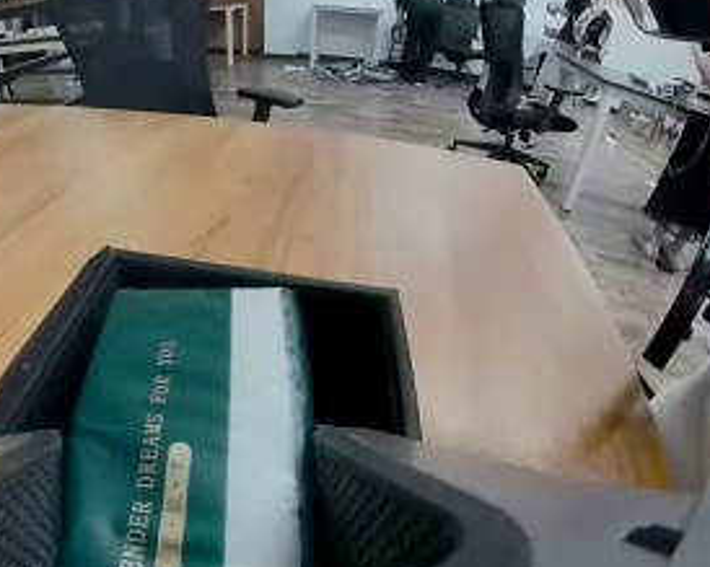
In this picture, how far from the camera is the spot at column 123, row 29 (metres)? 0.810 metres
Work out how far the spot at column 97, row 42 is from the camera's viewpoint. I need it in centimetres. 77.6 centimetres
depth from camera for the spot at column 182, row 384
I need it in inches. 3.7 inches
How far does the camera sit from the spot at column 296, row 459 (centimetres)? 9.0 centimetres
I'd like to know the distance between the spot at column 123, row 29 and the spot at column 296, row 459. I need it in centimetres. 118.8 centimetres
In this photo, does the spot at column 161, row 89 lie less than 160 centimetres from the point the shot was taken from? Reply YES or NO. YES
